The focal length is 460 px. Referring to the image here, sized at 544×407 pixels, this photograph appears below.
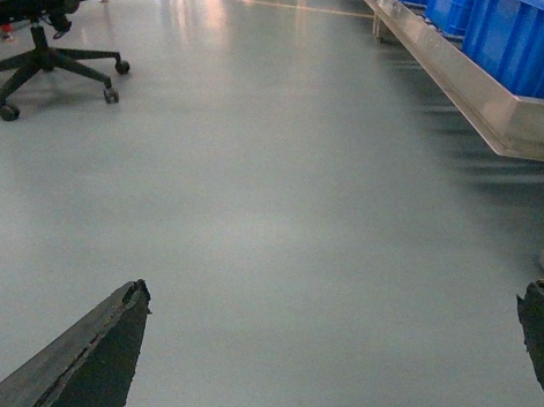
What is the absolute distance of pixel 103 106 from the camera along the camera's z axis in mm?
1801

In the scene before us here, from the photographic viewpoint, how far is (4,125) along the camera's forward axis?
5.482 feet

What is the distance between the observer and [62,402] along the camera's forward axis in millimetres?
75

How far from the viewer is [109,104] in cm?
182.4

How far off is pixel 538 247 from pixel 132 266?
91.0cm

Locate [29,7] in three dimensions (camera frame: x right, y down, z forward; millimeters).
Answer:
(-836, -679, 1601)

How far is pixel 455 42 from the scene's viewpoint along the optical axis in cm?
115.4

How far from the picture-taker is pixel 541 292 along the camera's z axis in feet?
0.296

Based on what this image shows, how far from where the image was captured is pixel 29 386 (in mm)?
73

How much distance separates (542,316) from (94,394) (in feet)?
0.280

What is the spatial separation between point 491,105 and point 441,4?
578 mm

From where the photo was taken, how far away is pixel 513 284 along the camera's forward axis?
0.936 metres

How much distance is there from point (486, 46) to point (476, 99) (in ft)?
0.425

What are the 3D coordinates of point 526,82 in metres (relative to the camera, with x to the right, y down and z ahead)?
(0.459, -0.219, 0.810)

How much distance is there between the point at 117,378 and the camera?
9.1 cm

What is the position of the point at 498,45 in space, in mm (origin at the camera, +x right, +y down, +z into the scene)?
(451, -316, 893)
